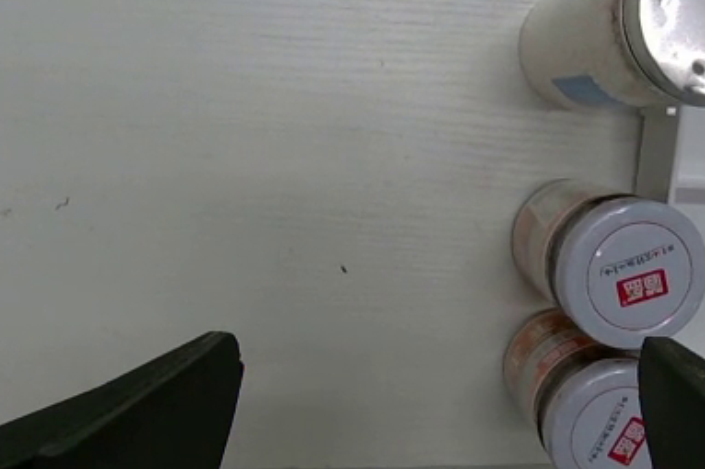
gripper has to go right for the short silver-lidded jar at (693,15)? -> yes
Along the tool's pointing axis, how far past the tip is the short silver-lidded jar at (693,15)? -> about 11.3 centimeters
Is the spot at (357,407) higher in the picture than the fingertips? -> no
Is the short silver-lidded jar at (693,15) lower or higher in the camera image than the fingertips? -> higher
